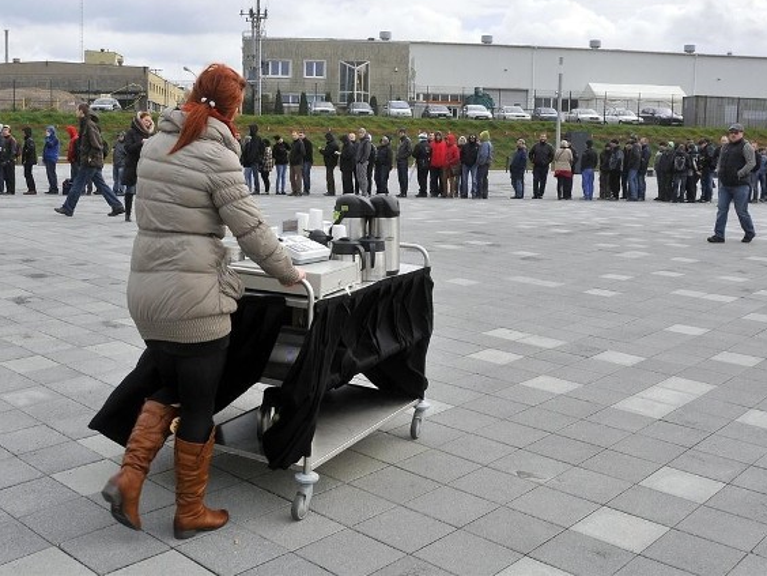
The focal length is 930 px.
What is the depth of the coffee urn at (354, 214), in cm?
457.4
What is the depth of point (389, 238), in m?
4.62
